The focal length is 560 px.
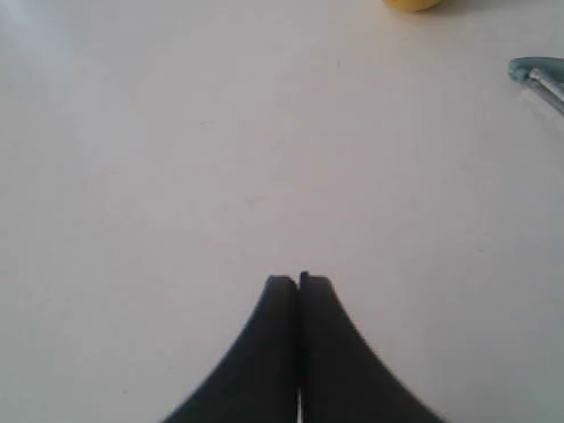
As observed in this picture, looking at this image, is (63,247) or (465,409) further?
(63,247)

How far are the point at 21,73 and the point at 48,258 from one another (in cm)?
17.1

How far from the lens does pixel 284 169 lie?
0.941 feet

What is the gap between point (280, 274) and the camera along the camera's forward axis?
0.251 meters

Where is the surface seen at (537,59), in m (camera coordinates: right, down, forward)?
(0.134, -0.079, 0.289)

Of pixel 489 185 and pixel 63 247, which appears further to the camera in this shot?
pixel 63 247

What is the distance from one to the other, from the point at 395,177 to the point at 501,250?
0.194 feet

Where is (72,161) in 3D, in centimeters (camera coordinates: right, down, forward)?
(-12.0, -2.9, 32.4)

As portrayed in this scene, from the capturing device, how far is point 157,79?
354mm

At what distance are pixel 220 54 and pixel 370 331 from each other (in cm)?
21.1

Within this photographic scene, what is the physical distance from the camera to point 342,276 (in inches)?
9.60

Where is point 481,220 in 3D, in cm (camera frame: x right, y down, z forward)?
(8.7, 0.4, 24.6)

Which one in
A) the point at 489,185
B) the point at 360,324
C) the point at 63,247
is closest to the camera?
the point at 360,324

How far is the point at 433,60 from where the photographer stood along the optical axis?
1.019ft

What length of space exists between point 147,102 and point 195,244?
0.385 ft

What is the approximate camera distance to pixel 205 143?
0.310 m

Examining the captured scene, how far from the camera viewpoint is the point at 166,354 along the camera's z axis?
0.240 metres

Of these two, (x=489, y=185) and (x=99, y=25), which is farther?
(x=99, y=25)

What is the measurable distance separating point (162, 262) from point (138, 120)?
0.350ft

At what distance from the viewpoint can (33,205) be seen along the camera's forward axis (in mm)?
309

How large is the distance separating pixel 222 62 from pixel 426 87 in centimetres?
13.0

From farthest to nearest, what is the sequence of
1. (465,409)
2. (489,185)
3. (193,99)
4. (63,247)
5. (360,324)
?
(193,99), (63,247), (489,185), (360,324), (465,409)

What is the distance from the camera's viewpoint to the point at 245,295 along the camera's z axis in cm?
24.8
